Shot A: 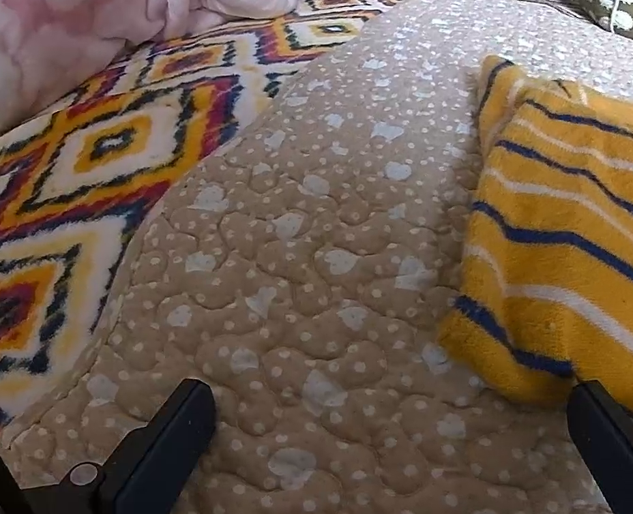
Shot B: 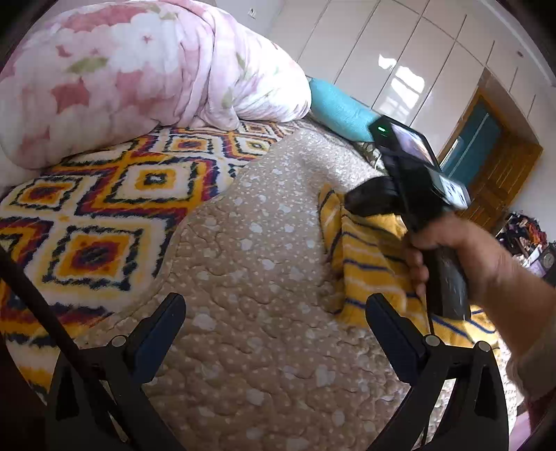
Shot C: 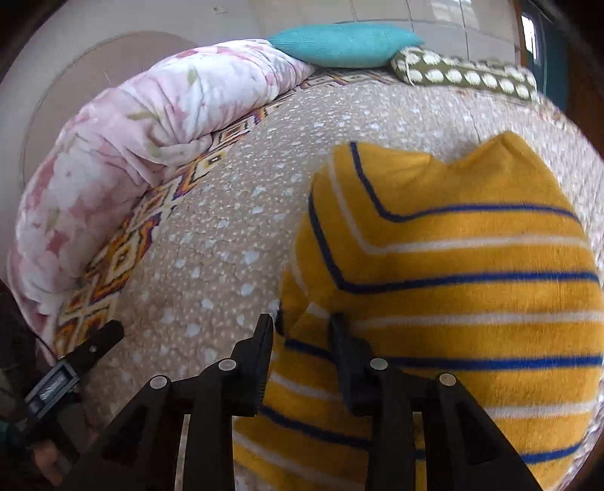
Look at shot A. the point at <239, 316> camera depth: 14 centimeters
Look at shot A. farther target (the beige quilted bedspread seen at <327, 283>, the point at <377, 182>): The point at <377, 182>
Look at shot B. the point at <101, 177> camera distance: 19 centimeters
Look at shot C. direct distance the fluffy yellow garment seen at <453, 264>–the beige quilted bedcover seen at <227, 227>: 22 centimeters
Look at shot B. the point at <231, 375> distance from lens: 11 centimeters
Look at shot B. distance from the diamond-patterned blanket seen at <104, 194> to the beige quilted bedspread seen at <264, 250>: 19 centimeters
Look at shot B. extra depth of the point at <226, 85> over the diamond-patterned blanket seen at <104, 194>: 11 centimeters
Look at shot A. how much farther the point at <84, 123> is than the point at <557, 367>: 14 centimeters
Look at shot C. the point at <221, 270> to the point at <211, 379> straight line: 15 centimeters
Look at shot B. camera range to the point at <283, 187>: 30 centimeters
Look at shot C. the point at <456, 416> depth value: 5 centimeters
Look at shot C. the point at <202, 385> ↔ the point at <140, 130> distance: 43 centimeters
